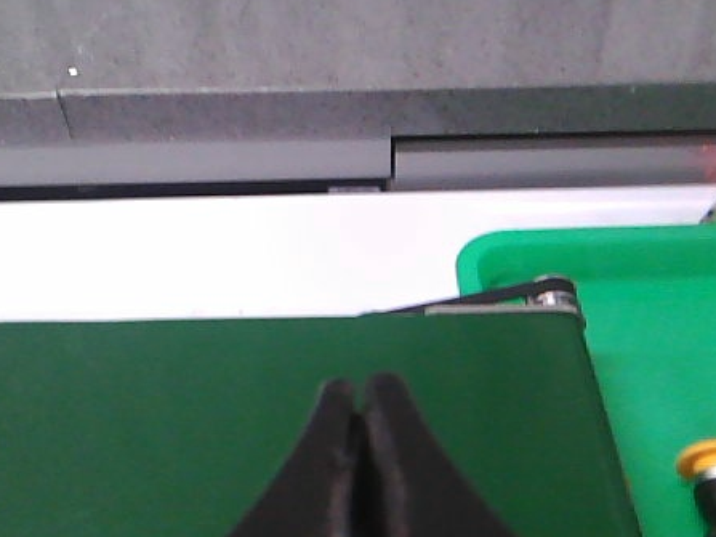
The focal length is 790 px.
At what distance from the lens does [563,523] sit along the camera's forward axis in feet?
1.050

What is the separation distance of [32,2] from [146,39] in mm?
120

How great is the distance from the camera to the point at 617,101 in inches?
20.58

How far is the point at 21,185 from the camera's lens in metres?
0.582

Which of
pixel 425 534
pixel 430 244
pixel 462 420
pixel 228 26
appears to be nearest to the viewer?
pixel 425 534

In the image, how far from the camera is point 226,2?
0.615 meters

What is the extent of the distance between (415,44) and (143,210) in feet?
0.758

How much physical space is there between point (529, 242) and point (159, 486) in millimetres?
267

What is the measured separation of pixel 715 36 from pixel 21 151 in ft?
1.634

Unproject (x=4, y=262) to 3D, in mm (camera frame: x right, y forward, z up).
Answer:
(-239, 537, 5)

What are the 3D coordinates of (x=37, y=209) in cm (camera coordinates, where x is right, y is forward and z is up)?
(-23.4, 57.7, 4.4)

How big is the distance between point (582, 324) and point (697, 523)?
0.358 ft

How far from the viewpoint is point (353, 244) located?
543 mm

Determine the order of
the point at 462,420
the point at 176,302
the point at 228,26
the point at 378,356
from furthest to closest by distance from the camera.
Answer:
the point at 228,26 → the point at 176,302 → the point at 378,356 → the point at 462,420

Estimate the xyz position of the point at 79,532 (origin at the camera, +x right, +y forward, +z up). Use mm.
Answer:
(-111, 323, -105)

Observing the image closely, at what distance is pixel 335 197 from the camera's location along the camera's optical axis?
22.84 inches

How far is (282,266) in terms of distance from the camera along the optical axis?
52.8cm

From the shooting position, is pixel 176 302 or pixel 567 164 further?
pixel 567 164

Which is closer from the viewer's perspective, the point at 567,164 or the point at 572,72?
the point at 572,72

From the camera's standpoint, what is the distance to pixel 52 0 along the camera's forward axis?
2.032 ft

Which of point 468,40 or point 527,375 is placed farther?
point 468,40

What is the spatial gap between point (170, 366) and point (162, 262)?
0.166 meters

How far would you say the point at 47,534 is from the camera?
1.058ft
